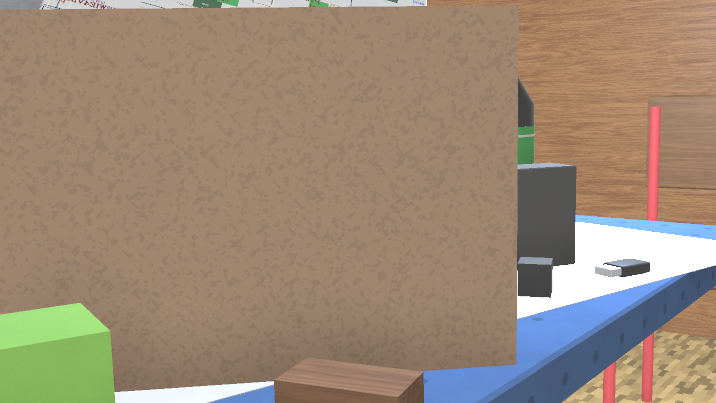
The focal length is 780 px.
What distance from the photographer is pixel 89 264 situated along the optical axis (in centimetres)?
34.5

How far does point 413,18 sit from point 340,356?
0.159 meters

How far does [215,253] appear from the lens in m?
0.352

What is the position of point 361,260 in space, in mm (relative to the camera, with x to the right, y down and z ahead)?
(2, 28, 361)

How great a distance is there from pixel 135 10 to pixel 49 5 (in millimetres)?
116

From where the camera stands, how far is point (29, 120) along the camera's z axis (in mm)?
335

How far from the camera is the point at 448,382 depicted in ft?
1.172

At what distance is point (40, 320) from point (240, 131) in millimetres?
115

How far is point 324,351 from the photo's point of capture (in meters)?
0.364

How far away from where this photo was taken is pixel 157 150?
1.126 feet

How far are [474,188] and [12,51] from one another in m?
0.211

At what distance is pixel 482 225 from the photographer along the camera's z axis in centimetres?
36.7

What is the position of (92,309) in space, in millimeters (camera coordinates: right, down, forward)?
(-119, 48, 348)

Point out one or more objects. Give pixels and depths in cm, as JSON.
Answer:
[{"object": "block", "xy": [350, 395], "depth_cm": 30.7}, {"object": "cube", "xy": [34, 387], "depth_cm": 26.8}, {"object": "plug", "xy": [623, 268], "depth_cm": 54.9}]

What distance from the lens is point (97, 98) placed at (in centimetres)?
33.7
